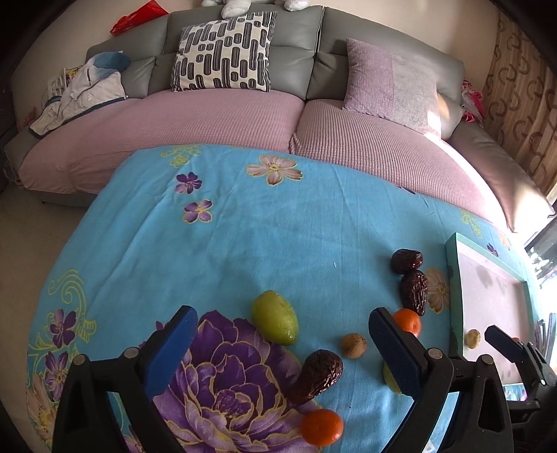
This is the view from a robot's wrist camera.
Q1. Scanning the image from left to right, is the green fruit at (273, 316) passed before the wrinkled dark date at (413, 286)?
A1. Yes.

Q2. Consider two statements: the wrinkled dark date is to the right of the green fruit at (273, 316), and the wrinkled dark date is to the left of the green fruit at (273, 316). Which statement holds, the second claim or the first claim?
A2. The first claim.

